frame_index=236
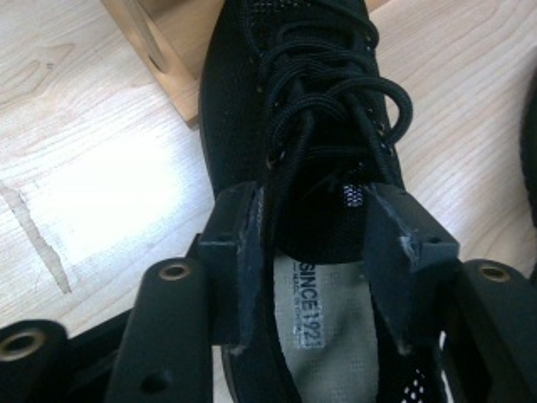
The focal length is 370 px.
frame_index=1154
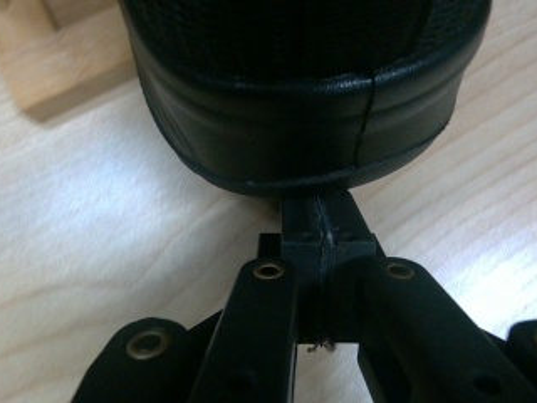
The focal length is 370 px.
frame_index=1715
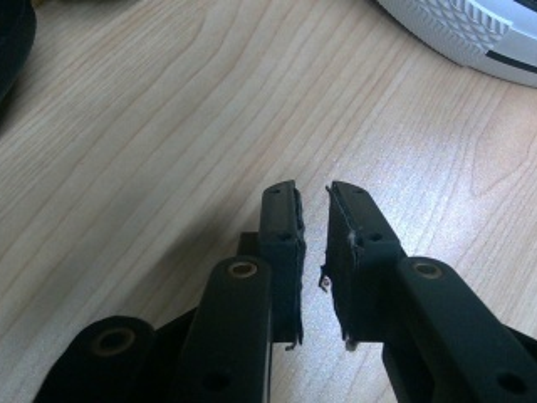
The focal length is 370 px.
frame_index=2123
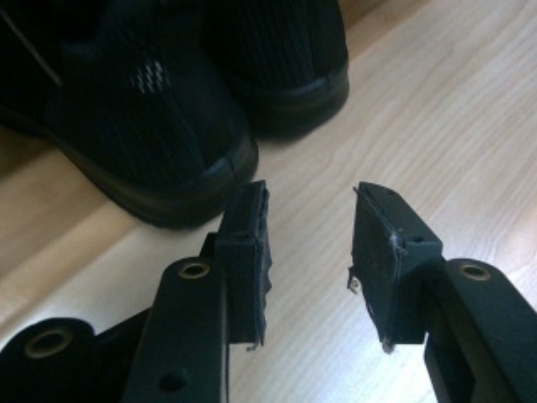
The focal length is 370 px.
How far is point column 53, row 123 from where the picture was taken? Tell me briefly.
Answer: Somewhere near 18 centimetres.
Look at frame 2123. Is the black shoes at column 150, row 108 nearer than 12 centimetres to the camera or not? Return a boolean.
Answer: false
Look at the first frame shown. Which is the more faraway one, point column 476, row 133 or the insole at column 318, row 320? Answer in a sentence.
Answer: Point column 476, row 133 is farther.
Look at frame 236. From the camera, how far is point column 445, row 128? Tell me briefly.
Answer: Around 23 centimetres.
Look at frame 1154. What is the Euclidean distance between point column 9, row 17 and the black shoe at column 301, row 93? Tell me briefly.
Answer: approx 12 centimetres
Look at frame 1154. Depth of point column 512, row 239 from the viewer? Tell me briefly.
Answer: Roughly 11 centimetres.
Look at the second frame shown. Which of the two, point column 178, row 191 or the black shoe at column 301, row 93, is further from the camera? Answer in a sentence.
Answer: It's point column 178, row 191.
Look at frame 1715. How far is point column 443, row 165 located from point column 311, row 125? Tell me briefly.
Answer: Around 6 centimetres.
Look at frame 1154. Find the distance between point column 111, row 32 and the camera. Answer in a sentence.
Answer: The camera is 12 centimetres from point column 111, row 32.
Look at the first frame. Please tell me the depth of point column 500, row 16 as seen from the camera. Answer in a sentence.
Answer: The camera is 25 centimetres from point column 500, row 16.
